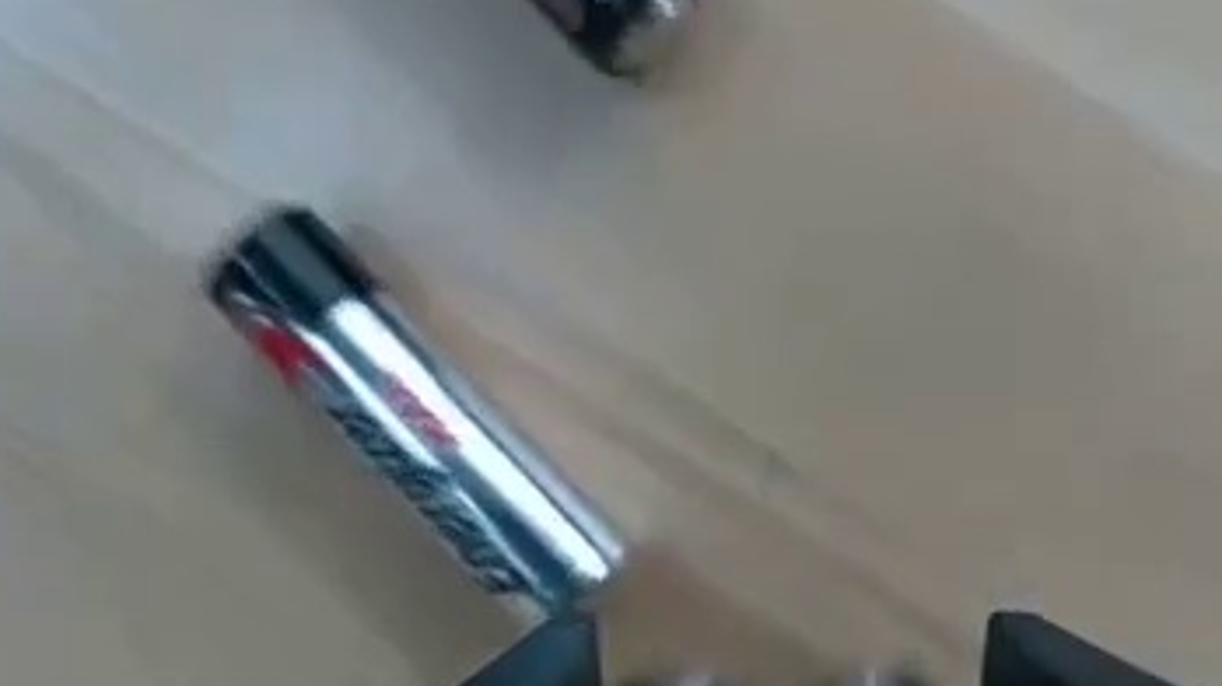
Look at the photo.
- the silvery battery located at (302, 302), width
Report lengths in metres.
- ~0.012 metres
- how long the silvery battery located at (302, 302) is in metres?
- ~0.049 metres
